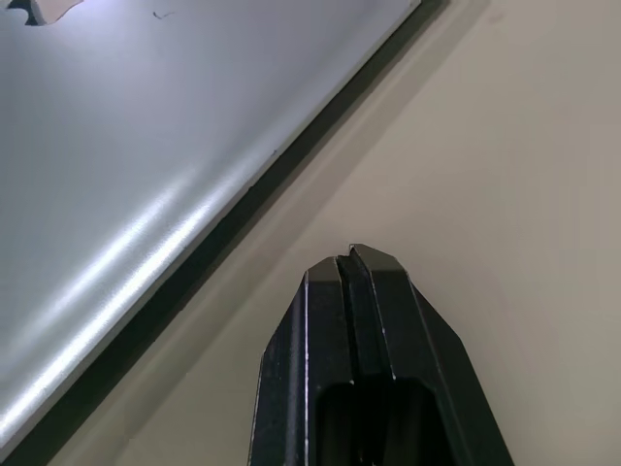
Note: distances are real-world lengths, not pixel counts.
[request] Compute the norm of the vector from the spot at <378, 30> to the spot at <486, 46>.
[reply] about 4 cm
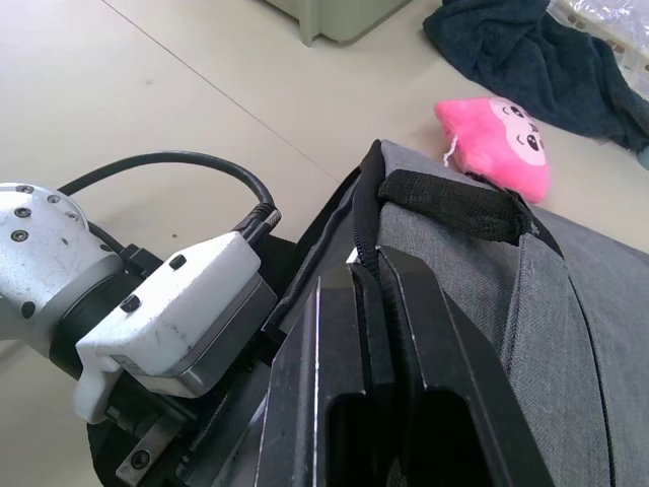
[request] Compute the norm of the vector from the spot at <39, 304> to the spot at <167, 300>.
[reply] about 7 cm
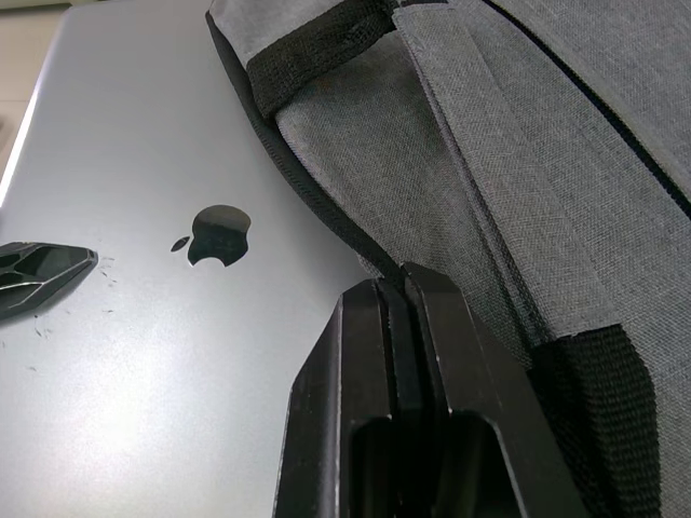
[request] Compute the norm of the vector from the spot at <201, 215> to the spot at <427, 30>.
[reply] about 10 cm
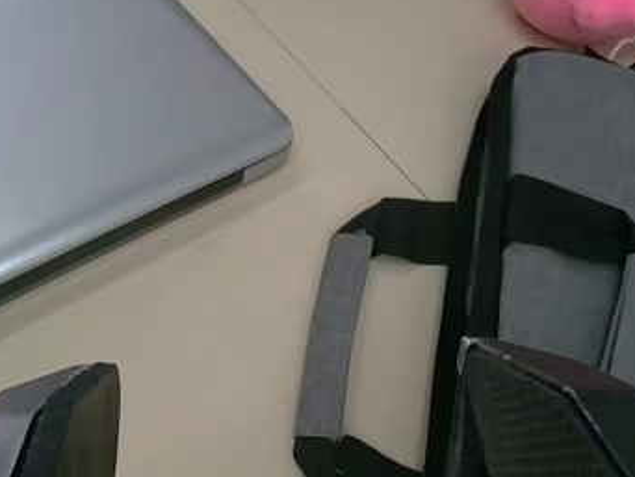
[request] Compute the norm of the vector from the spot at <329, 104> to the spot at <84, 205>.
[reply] about 14 cm
